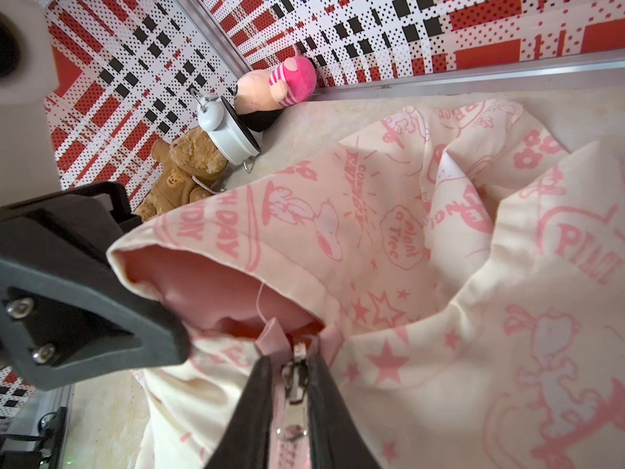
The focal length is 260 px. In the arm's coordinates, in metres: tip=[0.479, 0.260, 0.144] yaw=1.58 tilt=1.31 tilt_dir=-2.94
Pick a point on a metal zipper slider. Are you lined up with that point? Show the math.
Metal zipper slider: pixel (292, 430)
Going straight down, the gripper lands at: (287, 380)
Error right in the picture ≈ 0.005 m
Error up in the picture ≈ -0.015 m
Picture right, in the arm's axes = (cos(yaw), sin(yaw)) = (cos(1.58), sin(1.58)) = (-0.009, 1.000)
Picture up, in the arm's axes = (-sin(yaw), cos(yaw)) = (-1.000, -0.009)
Move = error right × picture right + error up × picture up = 0.005 × (-0.009, 1.000) + (-0.015) × (-1.000, -0.009) = (0.015, 0.005) m
Goal = tip + move = (0.479, 0.260) + (0.015, 0.005) = (0.494, 0.265) m
Distance to move = √(0.015² + 0.005²) = 0.016 m
Lined up (within 0.02 m)? 0.016 < 0.02, so yes
